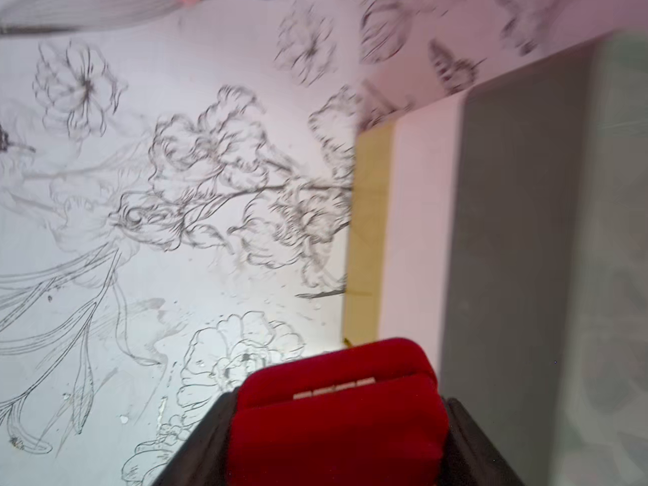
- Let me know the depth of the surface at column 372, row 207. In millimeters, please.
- Roughly 270 millimeters.
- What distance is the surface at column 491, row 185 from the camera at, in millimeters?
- Roughly 149 millimeters.
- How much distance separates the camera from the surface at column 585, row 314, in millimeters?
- Roughly 120 millimeters.
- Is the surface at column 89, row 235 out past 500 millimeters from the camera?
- No.
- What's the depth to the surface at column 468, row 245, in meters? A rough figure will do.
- Roughly 0.16 meters.
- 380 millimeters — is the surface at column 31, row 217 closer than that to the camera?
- Yes.
